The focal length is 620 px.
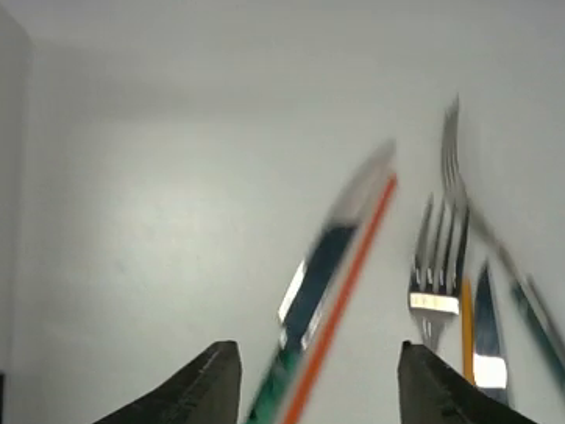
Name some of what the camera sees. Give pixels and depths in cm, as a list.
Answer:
- teal knife [309, 293]: 31.4 cm
- orange stick [317, 356]: 30.7 cm
- silver fork [442, 268]: 31.0 cm

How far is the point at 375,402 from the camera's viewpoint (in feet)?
0.984

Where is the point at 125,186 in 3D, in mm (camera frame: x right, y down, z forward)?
(-83, -13, 335)

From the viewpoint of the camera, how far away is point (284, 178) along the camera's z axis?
329mm

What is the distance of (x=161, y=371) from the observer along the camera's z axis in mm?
312

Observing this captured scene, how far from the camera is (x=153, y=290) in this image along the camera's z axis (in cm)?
32.1

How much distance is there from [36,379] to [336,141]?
199 millimetres

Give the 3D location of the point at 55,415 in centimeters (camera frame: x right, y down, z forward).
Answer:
(-11.6, 10.4, 31.1)

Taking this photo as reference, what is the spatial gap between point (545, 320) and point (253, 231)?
155 millimetres

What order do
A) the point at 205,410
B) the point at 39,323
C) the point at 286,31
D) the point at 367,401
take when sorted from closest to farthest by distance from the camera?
1. the point at 205,410
2. the point at 367,401
3. the point at 39,323
4. the point at 286,31

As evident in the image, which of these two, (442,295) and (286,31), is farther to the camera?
(286,31)

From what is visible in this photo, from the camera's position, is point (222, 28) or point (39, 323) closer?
point (39, 323)

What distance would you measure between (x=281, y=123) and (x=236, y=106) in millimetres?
26

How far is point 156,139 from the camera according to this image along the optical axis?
0.340 meters

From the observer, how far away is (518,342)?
11.81 inches

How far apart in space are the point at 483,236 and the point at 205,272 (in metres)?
0.145

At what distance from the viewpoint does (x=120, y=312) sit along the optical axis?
0.320 meters

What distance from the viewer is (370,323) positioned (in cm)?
30.9
